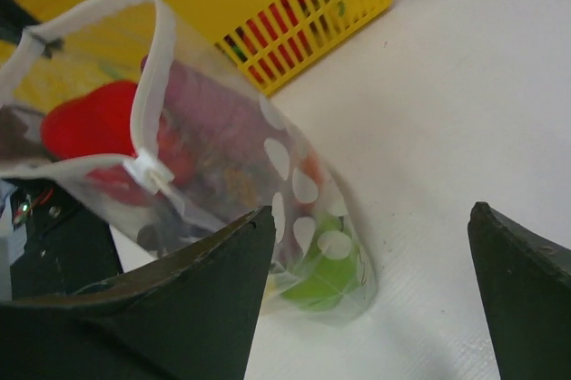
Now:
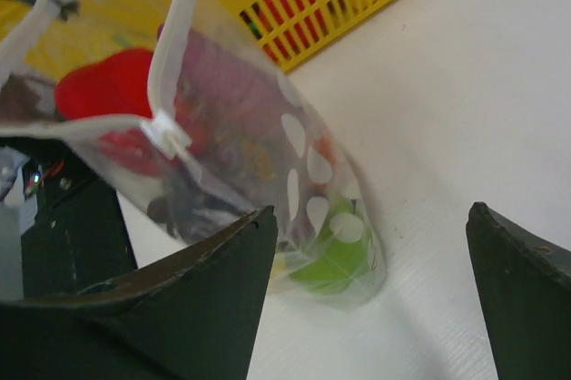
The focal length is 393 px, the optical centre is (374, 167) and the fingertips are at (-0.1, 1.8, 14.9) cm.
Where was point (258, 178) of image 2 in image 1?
[242, 205]
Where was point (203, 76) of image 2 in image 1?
[186, 108]
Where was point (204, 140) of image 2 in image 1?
[187, 172]
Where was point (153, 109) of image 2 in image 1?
[136, 147]
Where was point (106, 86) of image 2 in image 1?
[92, 119]
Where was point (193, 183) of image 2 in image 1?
[178, 215]
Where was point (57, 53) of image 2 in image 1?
[43, 89]
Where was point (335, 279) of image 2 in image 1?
[325, 296]
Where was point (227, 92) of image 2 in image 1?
[210, 121]
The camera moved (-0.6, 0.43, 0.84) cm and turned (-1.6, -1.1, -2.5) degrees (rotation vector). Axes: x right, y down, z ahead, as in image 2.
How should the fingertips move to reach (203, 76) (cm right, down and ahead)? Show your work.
Match in image 1: (186, 108)
Lens distortion: small
Without the rotation = (186, 108) rotated by (1.6, 1.1, 2.5) degrees = (197, 89)
Shift in y = 89 - 76 = 13 px
Pixels from centre = 89 - 167 = -78 px
Depth = (focal length * move down - pixels from centre * move ahead) / shift = (393 * 0.43 - (-78) * 0.84) / 13 = (168.99 - (-65.52)) / 13 = 234.51 / 13 = 18.0 cm
Right of the camera = (x - centre x) * depth / focal length = (203 - 374) * 18.0 / 393 = -7.8 cm
Down from the camera = (y - centre y) * depth / focal length = (76 - 167) * 18.0 / 393 = -4.2 cm
Offset = (right, down, depth) - fingertips = (-7.8, -4.2, 18.0) - (-0.1, 1.8, 14.9) = (-7.7, -6.0, 3.1) cm
Is that point where the fingertips would close? no
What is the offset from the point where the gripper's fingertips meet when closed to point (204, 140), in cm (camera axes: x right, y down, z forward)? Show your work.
Match in image 1: (187, 172)
Lens distortion: small, but the point shifts too little to triangulate reliably
Estimated depth: about 16.5 cm
Right of the camera = (x - centre x) * depth / focal length = (204 - 374) * 16.5 / 393 = -7.1 cm
Down from the camera = (y - centre y) * depth / focal length = (140 - 167) * 16.5 / 393 = -1.1 cm
Offset = (right, down, depth) - fingertips = (-7.1, -1.1, 16.5) - (-0.1, 1.8, 14.9) = (-7.0, -2.9, 1.6) cm
Is that point where the fingertips would close? no
